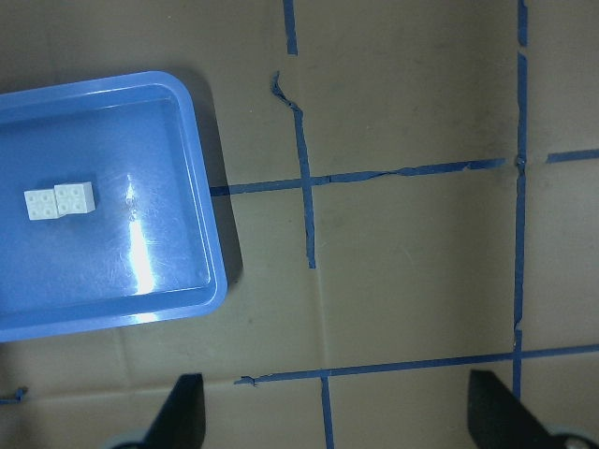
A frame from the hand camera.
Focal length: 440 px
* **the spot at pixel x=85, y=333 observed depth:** 53.2 cm
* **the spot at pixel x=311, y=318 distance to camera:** 52.3 cm
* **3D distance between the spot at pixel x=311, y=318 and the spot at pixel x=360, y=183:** 17.2 cm
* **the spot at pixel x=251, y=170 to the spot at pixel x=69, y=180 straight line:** 20.4 cm
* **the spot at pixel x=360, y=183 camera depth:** 48.4 cm
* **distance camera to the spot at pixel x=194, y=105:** 46.6 cm
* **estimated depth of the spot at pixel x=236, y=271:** 51.0 cm
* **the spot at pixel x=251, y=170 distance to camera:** 48.2 cm
